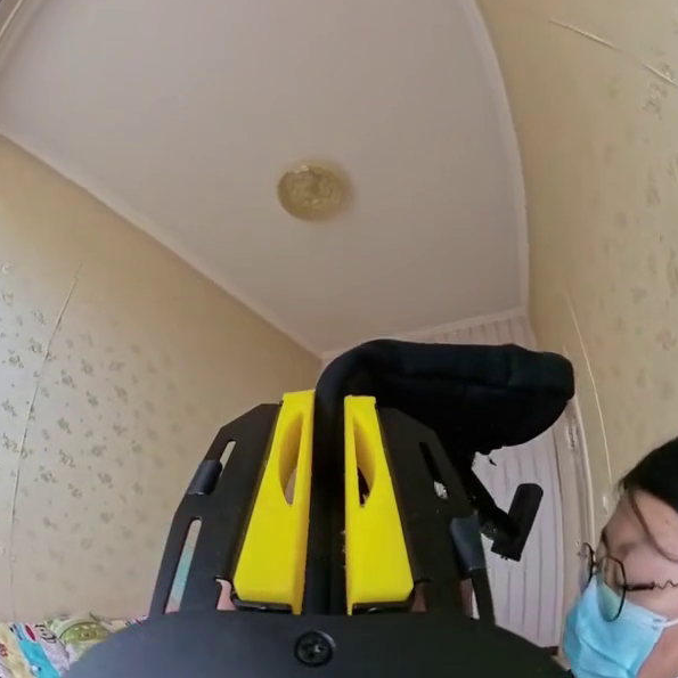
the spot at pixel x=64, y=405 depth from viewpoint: 1.4 m
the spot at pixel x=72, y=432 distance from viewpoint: 1.4 m
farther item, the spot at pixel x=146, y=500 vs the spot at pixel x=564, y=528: the spot at pixel x=564, y=528
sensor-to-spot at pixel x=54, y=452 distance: 1.3 m
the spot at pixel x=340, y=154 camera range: 1.9 m
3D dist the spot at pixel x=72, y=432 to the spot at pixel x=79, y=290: 0.9 m
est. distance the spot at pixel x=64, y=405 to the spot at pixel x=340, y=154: 2.2 m
